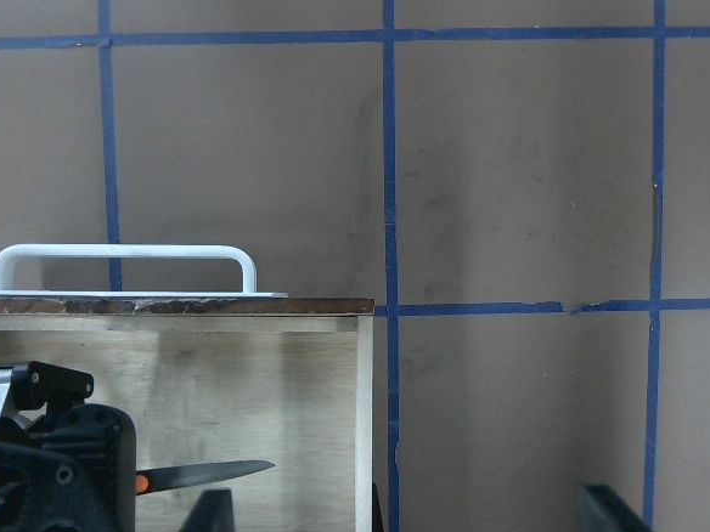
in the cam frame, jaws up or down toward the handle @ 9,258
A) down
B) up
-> B
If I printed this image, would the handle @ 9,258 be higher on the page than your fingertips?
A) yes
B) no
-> A
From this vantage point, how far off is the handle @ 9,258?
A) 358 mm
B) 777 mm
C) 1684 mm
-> A
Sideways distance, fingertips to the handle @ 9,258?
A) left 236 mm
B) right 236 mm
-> A
